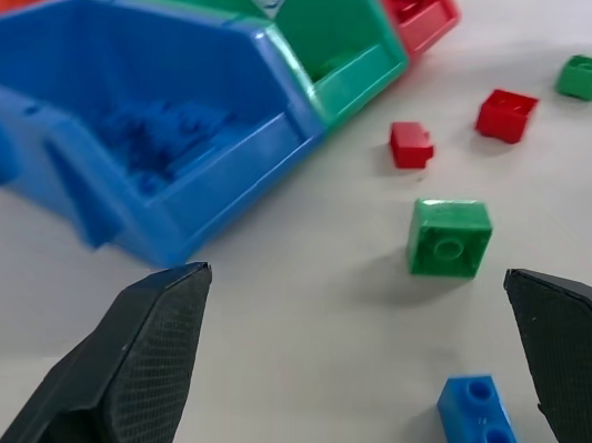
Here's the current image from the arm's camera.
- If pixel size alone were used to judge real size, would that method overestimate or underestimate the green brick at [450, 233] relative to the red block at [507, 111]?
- Overestimate.
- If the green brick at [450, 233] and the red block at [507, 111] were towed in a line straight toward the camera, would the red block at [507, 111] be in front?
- No.
